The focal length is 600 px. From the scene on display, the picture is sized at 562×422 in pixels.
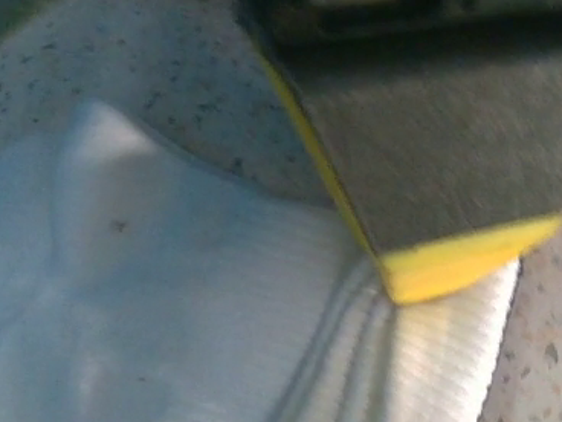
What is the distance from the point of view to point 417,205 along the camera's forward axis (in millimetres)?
95

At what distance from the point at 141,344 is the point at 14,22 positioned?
0.329 ft

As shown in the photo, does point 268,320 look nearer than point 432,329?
No

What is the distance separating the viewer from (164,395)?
152 mm

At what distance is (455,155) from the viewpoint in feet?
0.299

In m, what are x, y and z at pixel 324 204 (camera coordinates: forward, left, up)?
(0.160, -0.012, 0.002)

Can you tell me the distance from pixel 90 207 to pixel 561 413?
0.136 meters

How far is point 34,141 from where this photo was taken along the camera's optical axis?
7.33 inches

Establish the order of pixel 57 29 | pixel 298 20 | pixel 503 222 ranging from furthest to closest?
pixel 57 29, pixel 503 222, pixel 298 20

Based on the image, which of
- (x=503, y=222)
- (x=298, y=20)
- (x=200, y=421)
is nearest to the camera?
(x=298, y=20)

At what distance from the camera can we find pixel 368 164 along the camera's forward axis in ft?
0.290

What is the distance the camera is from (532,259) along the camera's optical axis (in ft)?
0.471

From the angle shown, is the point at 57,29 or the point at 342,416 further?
the point at 57,29

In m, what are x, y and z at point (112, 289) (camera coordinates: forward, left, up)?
(0.165, 0.046, -0.022)

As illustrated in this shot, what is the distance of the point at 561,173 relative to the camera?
9.9 centimetres

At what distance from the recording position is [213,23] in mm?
186

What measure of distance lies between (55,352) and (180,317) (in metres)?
0.037

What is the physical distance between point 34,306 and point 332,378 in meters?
0.088

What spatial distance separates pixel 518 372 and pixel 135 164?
118mm

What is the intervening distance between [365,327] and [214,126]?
7.5cm

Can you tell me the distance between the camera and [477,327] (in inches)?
5.06

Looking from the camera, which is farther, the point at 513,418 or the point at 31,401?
the point at 31,401

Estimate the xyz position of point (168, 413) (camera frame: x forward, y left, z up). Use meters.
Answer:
(0.151, 0.029, -0.052)
